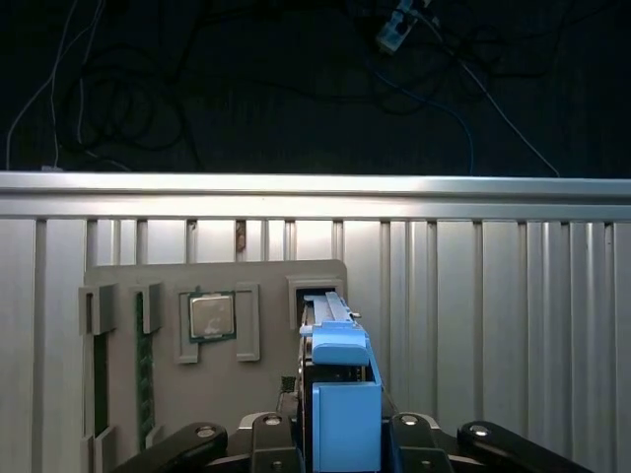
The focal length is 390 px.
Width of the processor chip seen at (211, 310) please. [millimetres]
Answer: 33 millimetres
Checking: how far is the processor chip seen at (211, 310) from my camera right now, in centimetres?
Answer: 29.9 centimetres
